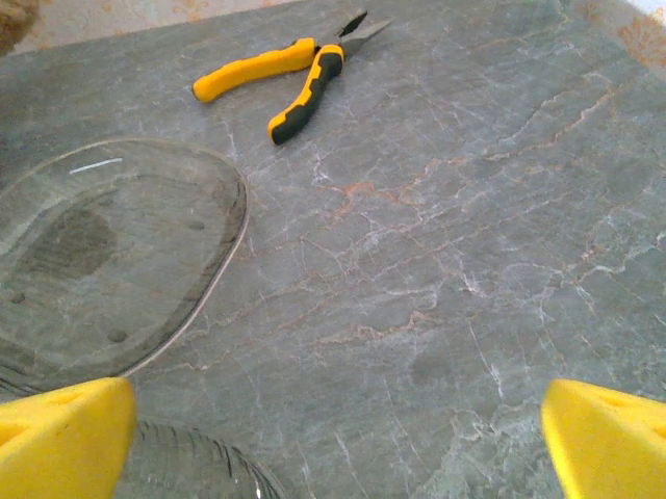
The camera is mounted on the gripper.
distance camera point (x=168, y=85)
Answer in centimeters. 30.7cm
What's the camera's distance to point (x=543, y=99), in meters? 0.252m
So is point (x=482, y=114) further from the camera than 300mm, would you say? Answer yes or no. no
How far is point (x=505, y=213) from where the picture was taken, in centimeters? 19.9cm
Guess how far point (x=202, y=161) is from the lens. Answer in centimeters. 24.7cm
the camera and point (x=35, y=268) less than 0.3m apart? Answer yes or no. yes
